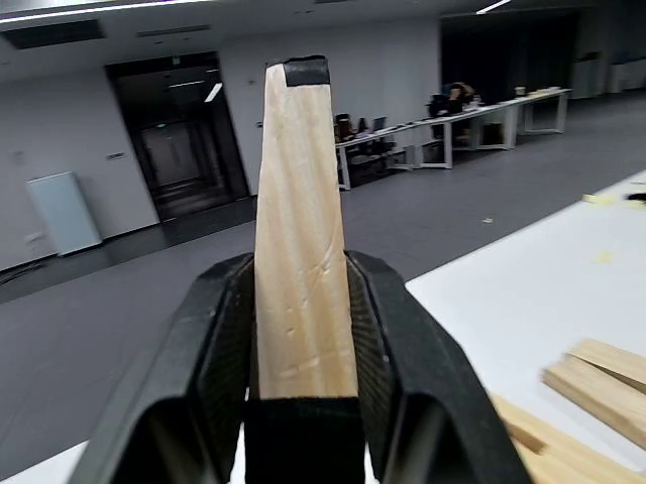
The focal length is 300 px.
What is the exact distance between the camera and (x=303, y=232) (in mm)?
90

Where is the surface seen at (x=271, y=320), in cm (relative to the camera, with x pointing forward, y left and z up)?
(8.3, 1.3, -1.8)

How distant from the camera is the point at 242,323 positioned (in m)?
0.075

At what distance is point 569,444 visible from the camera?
0.260m

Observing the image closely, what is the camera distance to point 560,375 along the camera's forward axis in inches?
12.79

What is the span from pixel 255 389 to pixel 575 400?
373 millimetres

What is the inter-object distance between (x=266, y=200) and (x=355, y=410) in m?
0.064

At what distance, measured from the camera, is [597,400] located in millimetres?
290

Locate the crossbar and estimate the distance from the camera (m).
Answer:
[304, 252], 0.088 m

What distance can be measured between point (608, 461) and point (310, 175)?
0.335 metres

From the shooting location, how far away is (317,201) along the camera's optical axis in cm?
9.3

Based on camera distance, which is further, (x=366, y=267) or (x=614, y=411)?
(x=614, y=411)

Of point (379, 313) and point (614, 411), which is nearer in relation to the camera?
point (379, 313)

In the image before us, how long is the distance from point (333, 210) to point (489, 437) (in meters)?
0.066

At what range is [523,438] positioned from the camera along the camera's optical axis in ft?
0.917

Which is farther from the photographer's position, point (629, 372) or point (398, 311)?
point (629, 372)

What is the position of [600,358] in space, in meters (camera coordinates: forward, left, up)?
(0.329, -0.303, -0.113)

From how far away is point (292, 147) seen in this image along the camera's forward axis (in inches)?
3.84
